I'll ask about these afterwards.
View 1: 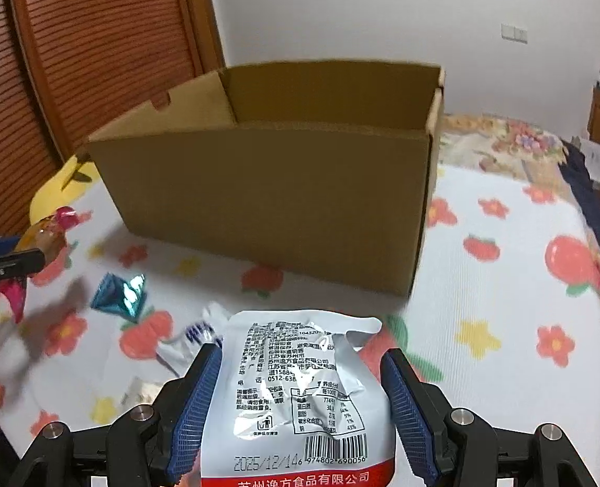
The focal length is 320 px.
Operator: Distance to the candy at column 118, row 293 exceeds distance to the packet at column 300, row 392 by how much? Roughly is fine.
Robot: by 15 cm
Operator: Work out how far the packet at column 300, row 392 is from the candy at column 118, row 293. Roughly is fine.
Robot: 22 cm or so.
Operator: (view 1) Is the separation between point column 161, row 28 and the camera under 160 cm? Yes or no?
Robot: Yes.
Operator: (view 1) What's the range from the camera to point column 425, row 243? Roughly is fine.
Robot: It's about 26 cm away.
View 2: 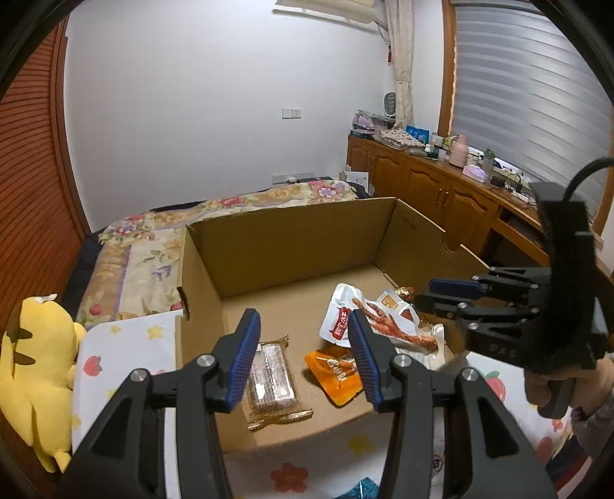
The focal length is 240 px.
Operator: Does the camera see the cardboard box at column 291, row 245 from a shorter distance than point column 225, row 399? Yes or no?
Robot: No.
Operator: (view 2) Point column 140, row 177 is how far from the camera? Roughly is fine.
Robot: It's about 148 cm away.
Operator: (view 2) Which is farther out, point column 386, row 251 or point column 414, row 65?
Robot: Point column 414, row 65.
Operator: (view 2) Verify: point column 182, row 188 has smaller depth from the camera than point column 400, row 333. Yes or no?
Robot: No.
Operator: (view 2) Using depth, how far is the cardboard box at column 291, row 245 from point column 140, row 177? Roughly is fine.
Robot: That's roughly 185 cm.
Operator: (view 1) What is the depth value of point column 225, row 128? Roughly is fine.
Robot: Its depth is about 18 cm.
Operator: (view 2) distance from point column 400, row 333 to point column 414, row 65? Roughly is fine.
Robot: About 228 cm apart.
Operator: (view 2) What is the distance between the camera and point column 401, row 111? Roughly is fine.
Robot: It's about 161 cm away.
